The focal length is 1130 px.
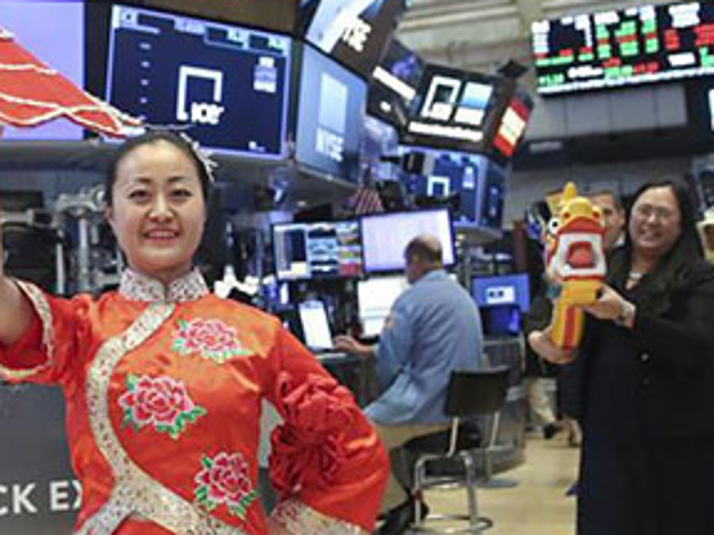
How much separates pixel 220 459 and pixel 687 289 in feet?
6.72

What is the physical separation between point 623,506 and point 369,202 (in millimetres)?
6884

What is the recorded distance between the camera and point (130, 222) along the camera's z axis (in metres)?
1.70

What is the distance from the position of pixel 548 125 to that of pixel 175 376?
14686 millimetres

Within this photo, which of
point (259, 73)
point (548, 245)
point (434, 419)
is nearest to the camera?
point (548, 245)

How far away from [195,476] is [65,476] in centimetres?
279

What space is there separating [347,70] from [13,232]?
3685 millimetres

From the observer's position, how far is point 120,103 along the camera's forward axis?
19.5ft

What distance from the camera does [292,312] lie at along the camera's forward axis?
8240 millimetres

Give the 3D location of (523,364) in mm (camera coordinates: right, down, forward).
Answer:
(1474, 868, 10643)

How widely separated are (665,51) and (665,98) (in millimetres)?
600

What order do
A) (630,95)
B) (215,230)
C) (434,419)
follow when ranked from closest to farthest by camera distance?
1. (215,230)
2. (434,419)
3. (630,95)

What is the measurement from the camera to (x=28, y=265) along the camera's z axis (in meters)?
4.62

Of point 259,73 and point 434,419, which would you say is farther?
point 259,73

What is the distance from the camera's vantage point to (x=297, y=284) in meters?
9.49

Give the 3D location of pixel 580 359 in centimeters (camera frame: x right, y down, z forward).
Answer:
(63, 26, 342)

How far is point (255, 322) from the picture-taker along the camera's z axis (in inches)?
67.8

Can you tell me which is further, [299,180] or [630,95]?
[630,95]

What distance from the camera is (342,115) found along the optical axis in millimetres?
7659

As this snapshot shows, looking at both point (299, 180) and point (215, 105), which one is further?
point (299, 180)

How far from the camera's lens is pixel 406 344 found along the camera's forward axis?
5.49 metres

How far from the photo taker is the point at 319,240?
9.19 meters

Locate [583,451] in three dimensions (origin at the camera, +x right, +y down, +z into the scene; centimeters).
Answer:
(65, 53, 348)
